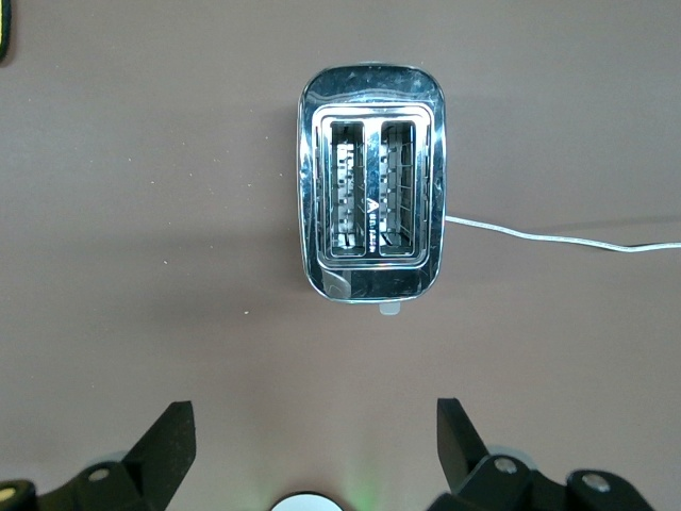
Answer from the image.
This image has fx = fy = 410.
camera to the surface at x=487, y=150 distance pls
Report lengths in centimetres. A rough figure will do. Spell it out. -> Fifty-nine centimetres.
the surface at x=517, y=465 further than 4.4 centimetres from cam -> Yes.
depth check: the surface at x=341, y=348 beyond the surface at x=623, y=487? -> Yes.
